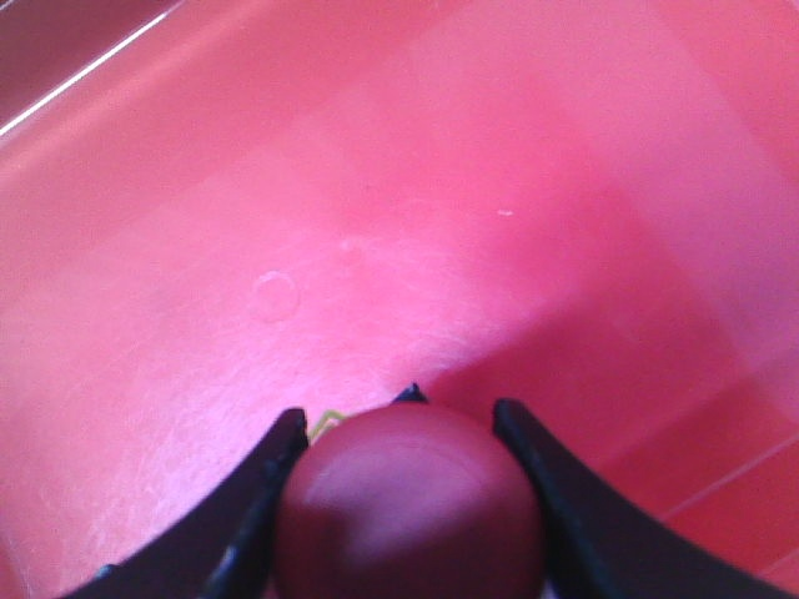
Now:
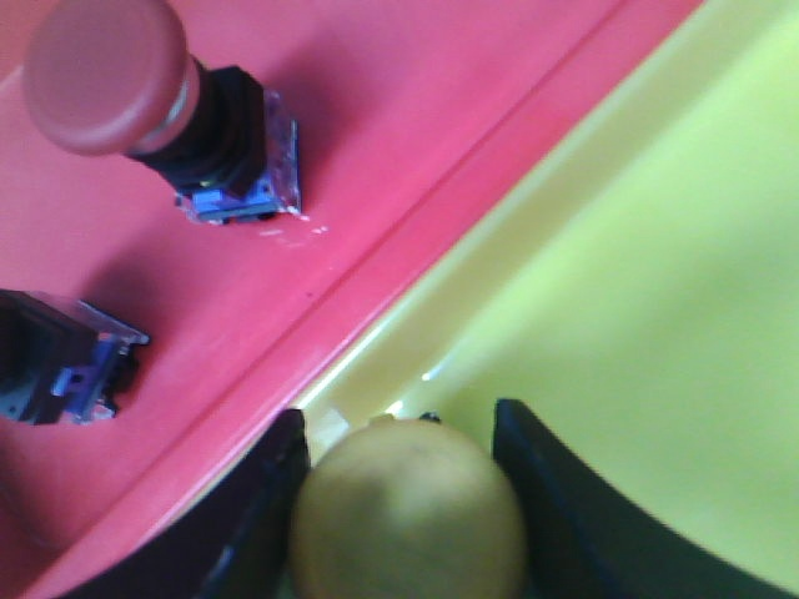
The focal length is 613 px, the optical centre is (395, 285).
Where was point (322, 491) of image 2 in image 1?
moved
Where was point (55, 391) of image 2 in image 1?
out of view
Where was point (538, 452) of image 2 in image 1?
on the gripper
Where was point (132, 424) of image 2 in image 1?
out of view
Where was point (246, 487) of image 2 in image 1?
on the gripper
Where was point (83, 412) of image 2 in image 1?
out of view
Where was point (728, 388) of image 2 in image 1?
out of view
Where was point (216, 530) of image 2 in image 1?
on the gripper
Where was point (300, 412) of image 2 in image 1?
on the gripper
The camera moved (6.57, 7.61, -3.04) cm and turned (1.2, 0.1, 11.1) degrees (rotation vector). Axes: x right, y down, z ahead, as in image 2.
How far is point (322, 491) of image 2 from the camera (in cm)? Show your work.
Same point in image 1: it moved, so can't triangulate
Depth ≈ 9.6 cm
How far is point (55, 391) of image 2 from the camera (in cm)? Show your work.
Same point in image 1: out of view, so can't triangulate
Depth ≈ 17.1 cm
